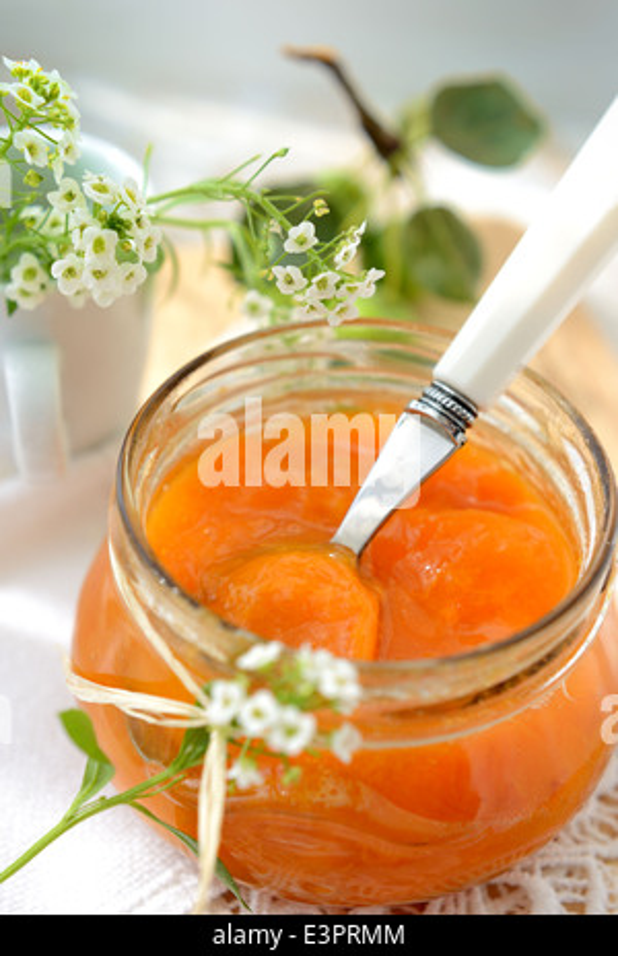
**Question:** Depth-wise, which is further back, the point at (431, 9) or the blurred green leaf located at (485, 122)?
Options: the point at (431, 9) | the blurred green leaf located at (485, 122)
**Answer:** the point at (431, 9)

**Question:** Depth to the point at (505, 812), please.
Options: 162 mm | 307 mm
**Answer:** 307 mm

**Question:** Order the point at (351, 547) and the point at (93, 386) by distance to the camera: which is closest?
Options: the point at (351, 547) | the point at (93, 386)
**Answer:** the point at (351, 547)

